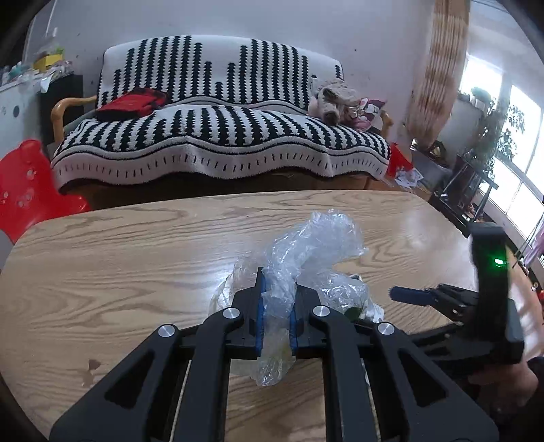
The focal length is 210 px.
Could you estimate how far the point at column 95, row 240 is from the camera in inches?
9.6 inches.
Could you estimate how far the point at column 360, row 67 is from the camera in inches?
53.1 inches.
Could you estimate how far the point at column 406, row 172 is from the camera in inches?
78.2 inches.
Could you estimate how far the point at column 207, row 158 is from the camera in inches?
27.1 inches.
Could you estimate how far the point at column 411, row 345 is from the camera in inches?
2.1 inches.
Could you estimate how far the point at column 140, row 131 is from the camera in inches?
22.9 inches.
